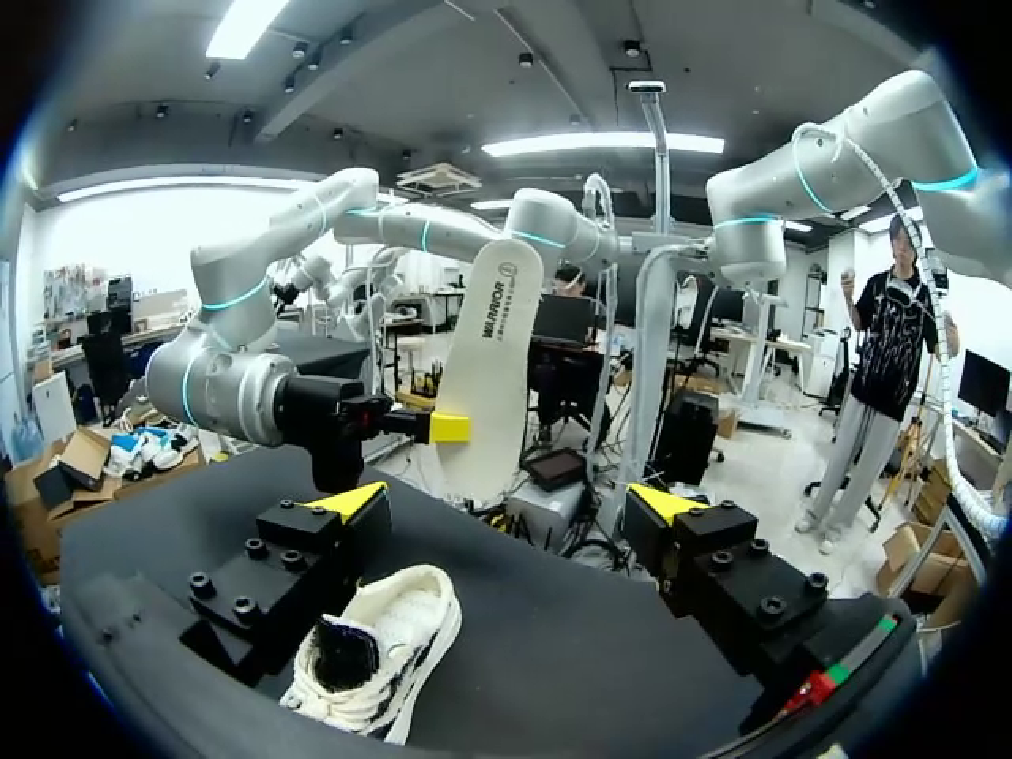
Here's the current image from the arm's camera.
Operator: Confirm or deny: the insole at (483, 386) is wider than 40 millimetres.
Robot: yes
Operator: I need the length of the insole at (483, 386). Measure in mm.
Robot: 246
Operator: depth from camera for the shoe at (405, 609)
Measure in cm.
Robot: 25.8
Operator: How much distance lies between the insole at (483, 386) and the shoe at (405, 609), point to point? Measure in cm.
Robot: 24.1
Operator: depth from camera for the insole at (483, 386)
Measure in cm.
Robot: 30.5
